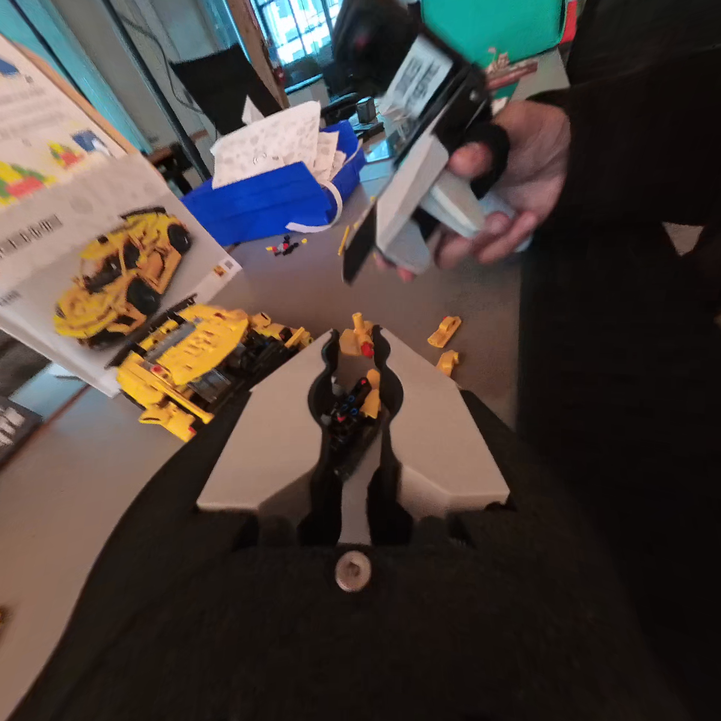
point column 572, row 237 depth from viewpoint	0.261 meters
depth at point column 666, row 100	0.200 meters
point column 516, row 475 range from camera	0.069 meters
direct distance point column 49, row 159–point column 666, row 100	0.614 meters
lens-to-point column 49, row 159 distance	0.372 meters
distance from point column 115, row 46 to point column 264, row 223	4.923 meters
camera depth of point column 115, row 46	3.325 meters
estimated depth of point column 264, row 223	0.552 meters
